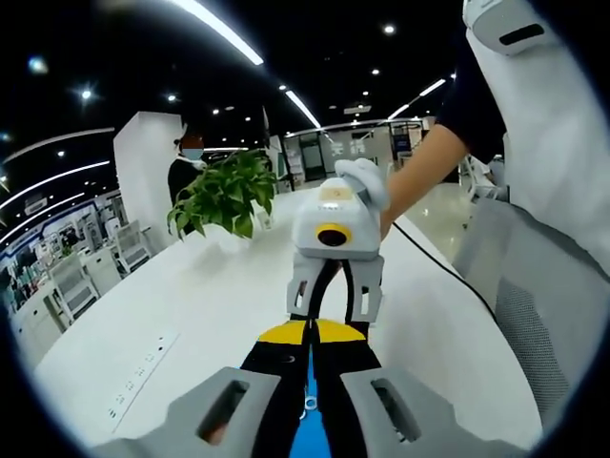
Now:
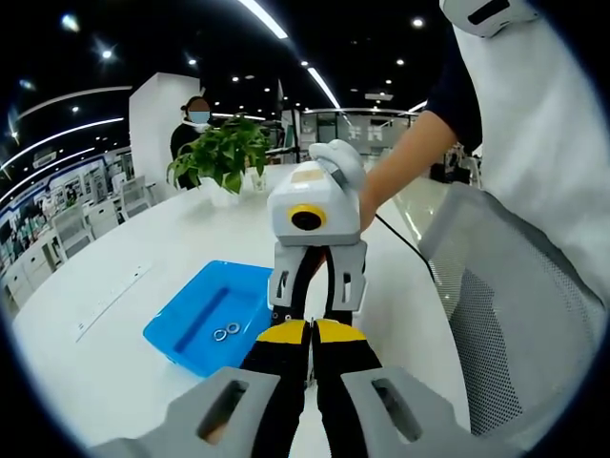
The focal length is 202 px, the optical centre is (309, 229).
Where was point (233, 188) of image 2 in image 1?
[245, 233]
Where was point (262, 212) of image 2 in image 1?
[277, 255]
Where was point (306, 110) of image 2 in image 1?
[288, 134]
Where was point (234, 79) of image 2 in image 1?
[215, 112]
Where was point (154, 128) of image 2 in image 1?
[142, 170]
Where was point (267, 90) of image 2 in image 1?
[248, 119]
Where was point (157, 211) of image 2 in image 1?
[162, 262]
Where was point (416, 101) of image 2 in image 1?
[395, 108]
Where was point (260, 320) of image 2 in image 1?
hidden
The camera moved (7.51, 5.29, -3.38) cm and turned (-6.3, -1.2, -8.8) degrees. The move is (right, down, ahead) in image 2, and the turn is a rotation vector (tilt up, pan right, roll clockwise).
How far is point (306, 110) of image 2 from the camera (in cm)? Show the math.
In image 1: (288, 134)
Lens distortion: too large to triangulate
Depth ≈ 506.1 cm
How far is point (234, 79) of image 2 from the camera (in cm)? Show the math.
In image 1: (215, 112)
Lens distortion: too large to triangulate
Depth ≈ 322.2 cm
